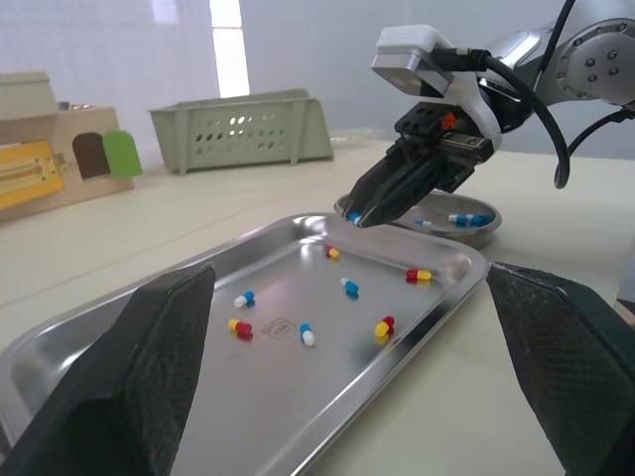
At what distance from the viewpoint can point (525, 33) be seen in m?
0.289

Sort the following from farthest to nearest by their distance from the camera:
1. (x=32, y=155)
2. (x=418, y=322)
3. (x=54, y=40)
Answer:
(x=54, y=40)
(x=32, y=155)
(x=418, y=322)

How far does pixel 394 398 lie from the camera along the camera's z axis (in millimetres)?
213

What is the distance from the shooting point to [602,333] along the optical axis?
0.064 meters

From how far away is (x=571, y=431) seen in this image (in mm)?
70

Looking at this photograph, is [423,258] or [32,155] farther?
[32,155]

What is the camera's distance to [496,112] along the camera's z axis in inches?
11.20

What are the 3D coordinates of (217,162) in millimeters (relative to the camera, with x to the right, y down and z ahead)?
(-192, -136, 719)

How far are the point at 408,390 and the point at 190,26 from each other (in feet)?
3.572

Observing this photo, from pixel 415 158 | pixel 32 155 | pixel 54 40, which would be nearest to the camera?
pixel 415 158

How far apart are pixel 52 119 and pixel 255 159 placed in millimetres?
315

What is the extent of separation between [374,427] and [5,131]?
0.622 m

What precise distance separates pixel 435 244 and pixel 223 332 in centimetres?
18.4

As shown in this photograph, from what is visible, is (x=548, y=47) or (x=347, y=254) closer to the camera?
(x=548, y=47)

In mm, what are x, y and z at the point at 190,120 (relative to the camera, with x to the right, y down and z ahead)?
(-232, -203, 683)

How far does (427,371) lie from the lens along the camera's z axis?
0.229m

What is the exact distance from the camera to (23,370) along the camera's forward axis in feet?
0.771

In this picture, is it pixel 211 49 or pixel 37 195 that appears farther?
pixel 211 49

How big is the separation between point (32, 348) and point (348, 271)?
237 millimetres

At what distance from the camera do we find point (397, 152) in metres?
0.304

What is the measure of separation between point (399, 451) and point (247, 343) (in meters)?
0.123

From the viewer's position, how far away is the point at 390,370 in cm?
20.7

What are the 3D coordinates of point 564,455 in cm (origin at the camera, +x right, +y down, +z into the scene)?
(4.4, 4.1, 7.2)
